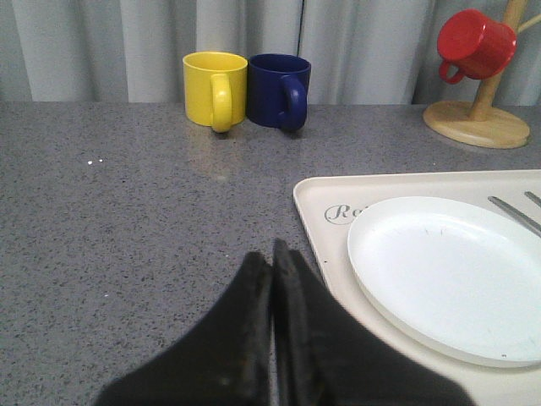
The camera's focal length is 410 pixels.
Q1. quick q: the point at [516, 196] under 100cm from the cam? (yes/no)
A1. yes

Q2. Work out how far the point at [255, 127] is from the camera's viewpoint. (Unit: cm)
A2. approximately 58.5cm

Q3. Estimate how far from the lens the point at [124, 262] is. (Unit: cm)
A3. approximately 34.3cm

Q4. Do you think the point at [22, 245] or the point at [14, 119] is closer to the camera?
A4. the point at [22, 245]

